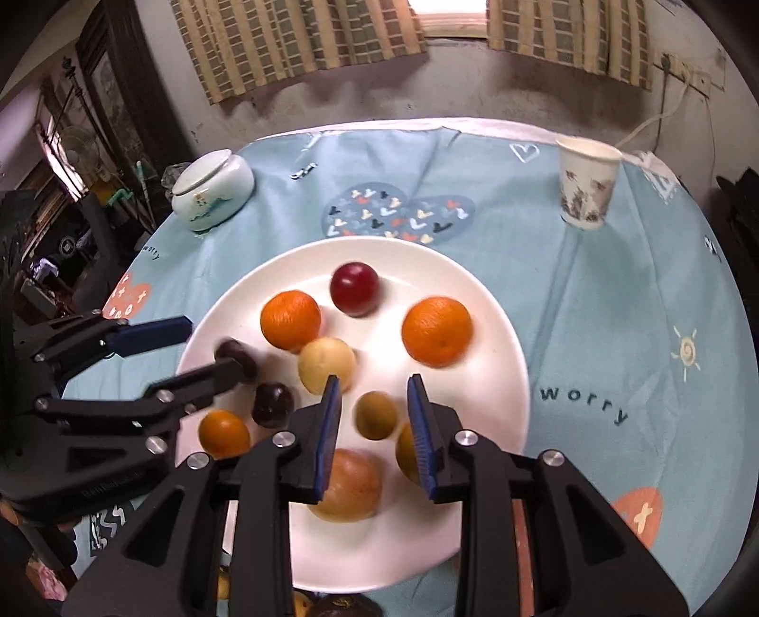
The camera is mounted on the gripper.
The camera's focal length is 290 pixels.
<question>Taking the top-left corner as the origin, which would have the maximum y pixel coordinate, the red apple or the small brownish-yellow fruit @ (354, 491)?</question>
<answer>the small brownish-yellow fruit</answer>
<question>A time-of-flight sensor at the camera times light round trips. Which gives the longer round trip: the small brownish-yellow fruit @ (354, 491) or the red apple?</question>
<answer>the red apple</answer>
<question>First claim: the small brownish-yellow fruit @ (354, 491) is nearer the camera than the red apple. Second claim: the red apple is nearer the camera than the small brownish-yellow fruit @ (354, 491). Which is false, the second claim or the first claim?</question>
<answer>the second claim</answer>
